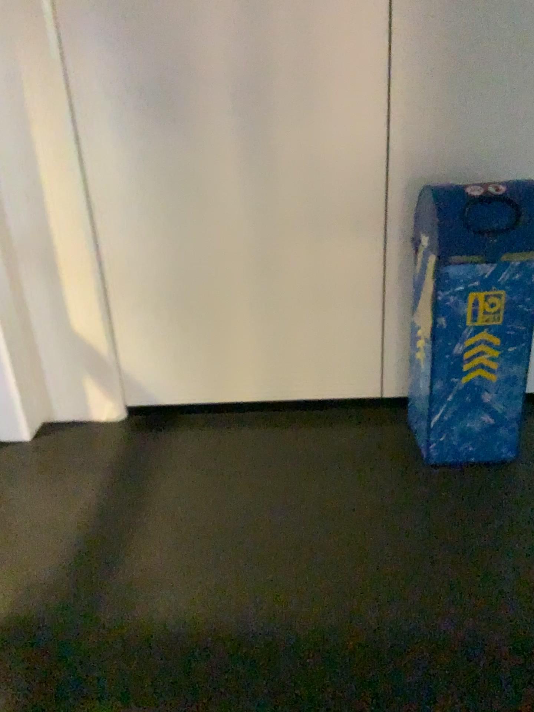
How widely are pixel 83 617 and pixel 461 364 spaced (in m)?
1.57

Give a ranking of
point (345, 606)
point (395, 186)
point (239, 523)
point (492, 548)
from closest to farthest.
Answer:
point (345, 606)
point (492, 548)
point (239, 523)
point (395, 186)

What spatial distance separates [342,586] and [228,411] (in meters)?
1.19

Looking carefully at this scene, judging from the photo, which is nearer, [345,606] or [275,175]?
[345,606]

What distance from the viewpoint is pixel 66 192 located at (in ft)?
8.17

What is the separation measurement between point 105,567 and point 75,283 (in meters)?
1.24

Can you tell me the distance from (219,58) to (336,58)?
0.44 m

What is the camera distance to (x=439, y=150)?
2373mm

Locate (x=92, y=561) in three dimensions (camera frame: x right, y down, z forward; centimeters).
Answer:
(-60, 74, 206)

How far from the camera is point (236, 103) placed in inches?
92.0

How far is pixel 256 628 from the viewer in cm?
177

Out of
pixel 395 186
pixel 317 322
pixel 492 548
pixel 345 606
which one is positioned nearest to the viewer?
pixel 345 606

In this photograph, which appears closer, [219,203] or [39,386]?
[219,203]

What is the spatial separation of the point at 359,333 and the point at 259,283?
514 mm

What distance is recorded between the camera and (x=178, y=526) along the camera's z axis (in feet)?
7.27

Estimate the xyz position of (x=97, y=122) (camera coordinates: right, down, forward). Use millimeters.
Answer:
(-675, -905, 2391)

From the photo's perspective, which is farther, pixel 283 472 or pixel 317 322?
pixel 317 322

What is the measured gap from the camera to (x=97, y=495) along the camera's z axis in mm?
2408

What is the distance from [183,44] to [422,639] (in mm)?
2195

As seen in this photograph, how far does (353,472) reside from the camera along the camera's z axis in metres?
2.46

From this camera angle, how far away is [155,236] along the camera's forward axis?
8.44ft

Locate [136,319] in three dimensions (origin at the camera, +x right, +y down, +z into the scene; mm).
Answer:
(-593, -130, 2732)

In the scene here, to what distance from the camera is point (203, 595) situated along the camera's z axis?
6.24 ft
